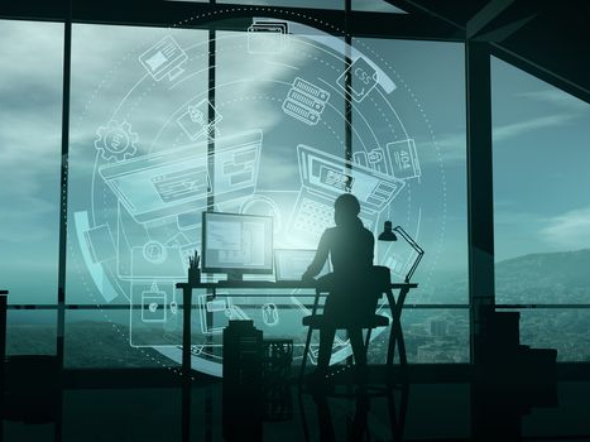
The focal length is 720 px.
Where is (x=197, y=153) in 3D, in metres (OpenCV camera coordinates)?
(-0.82, -0.57, 6.07)

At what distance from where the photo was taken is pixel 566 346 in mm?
6383

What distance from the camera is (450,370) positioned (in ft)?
21.7

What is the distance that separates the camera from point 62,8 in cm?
635

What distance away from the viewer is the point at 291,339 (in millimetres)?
4579

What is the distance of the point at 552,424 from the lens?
13.7 feet

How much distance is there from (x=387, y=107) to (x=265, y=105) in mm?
1109

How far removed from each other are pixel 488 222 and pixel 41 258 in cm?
400

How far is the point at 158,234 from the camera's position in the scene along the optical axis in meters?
5.78

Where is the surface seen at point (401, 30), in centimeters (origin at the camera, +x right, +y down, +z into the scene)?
(101, -181, 682)

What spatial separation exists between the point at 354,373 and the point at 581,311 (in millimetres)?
2235

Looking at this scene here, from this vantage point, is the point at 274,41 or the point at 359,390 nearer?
the point at 359,390

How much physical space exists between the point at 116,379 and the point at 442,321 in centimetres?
287

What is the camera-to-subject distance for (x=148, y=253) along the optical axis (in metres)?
5.74

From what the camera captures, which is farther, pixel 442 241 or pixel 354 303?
pixel 442 241

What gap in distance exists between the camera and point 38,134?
19.7ft

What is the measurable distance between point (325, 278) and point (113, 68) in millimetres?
2970

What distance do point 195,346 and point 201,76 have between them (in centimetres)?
233

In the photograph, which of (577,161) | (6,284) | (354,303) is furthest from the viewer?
(577,161)

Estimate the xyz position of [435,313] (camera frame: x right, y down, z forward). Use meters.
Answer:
(1.23, 0.81, 6.26)

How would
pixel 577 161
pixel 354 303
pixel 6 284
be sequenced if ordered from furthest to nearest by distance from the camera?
pixel 577 161 > pixel 6 284 > pixel 354 303

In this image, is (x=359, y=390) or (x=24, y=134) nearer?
(x=359, y=390)

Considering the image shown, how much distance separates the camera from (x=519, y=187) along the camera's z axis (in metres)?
6.64
